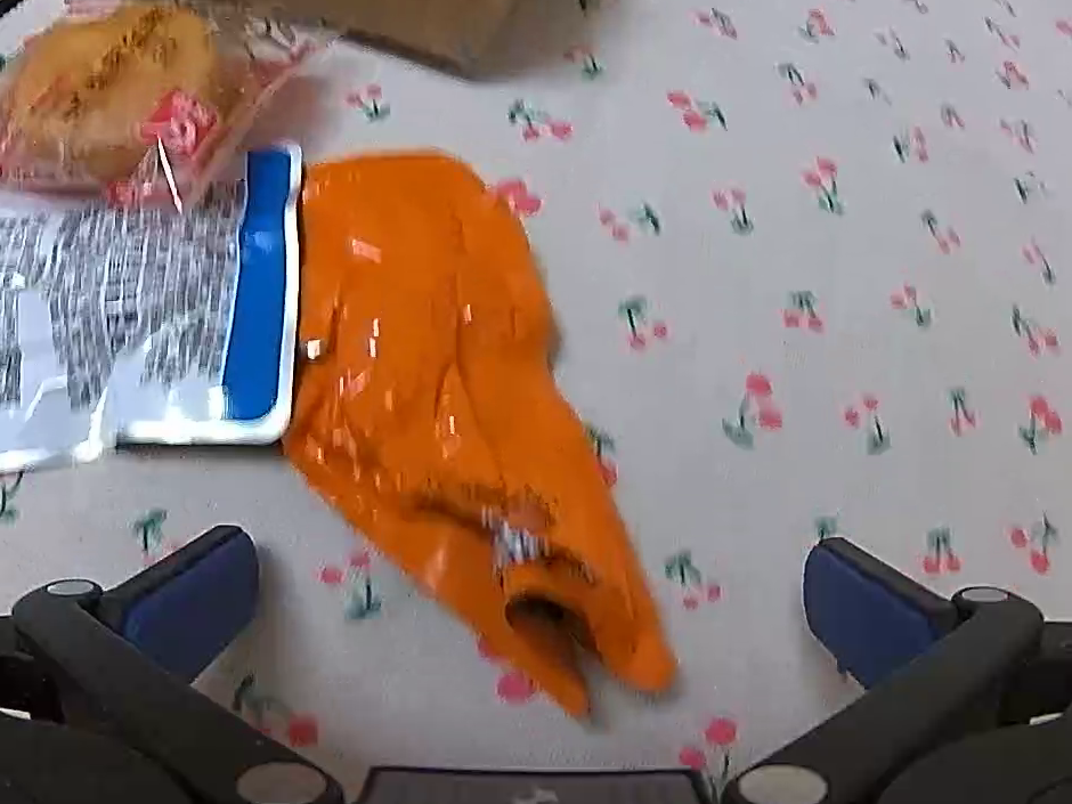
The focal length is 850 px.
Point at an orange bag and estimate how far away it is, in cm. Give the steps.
Pixel: (433, 428)
Edges: (315, 488), (563, 401)
Apparent span = √((563 − 315)² + (488 − 401)²) = 263 px
True span ≈ 5.0 cm
Distance from the camera = focal length × true span ÷ apparent span = 850 × 5.0 ÷ 263 = 16.2 cm
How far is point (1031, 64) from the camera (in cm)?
27.9
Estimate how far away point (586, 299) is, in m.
0.19
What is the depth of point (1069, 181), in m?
0.24
